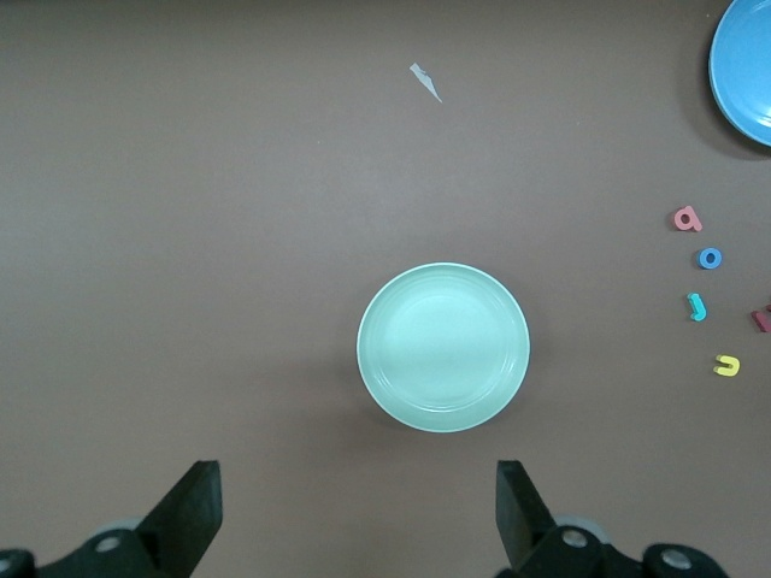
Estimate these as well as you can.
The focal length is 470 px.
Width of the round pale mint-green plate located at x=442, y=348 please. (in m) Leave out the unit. 0.197
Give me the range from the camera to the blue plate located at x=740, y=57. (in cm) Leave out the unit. 52.2
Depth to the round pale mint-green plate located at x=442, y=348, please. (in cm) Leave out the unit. 55.5
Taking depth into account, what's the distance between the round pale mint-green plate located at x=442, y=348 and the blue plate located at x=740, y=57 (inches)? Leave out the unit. 18.5
